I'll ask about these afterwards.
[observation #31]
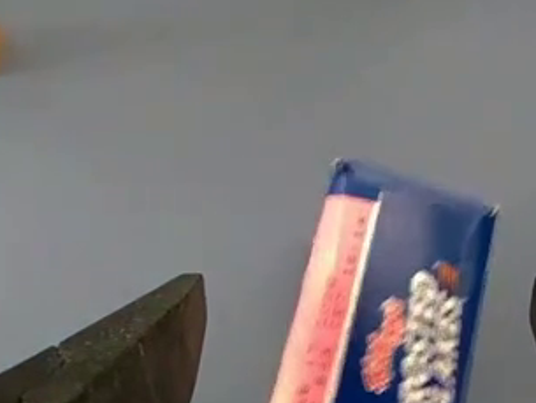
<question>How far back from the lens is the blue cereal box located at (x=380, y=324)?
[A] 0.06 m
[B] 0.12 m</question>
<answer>[B]</answer>
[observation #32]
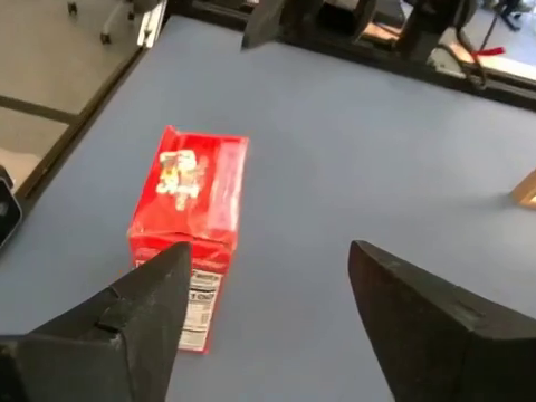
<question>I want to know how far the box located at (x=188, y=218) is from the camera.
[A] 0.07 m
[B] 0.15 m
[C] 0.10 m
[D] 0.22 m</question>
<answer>[B]</answer>
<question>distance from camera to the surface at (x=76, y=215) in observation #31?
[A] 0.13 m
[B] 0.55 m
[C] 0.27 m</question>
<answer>[C]</answer>
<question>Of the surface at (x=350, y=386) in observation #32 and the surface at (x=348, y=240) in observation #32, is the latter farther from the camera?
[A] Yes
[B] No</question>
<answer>[A]</answer>
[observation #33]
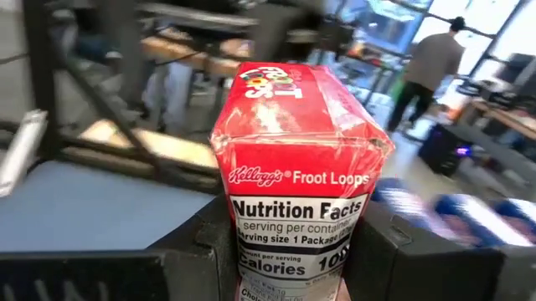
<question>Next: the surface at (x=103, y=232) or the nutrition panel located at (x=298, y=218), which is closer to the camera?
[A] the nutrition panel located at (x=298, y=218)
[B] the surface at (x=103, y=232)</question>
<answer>[A]</answer>
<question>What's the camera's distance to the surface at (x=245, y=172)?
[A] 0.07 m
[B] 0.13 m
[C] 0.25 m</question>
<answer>[A]</answer>
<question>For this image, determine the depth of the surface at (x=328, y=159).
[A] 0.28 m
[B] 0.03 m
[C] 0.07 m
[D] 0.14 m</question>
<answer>[C]</answer>
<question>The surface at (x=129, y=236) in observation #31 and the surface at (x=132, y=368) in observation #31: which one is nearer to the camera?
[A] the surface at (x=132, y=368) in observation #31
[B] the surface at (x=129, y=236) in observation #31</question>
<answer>[A]</answer>
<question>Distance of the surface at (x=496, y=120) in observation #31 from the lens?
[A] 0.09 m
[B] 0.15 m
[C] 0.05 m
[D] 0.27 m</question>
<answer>[D]</answer>
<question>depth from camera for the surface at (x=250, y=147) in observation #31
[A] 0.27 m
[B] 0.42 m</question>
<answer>[A]</answer>
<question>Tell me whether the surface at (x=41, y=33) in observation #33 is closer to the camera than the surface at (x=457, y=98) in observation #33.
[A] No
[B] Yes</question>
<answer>[B]</answer>
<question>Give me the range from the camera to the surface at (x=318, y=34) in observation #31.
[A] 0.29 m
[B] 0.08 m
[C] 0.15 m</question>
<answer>[A]</answer>
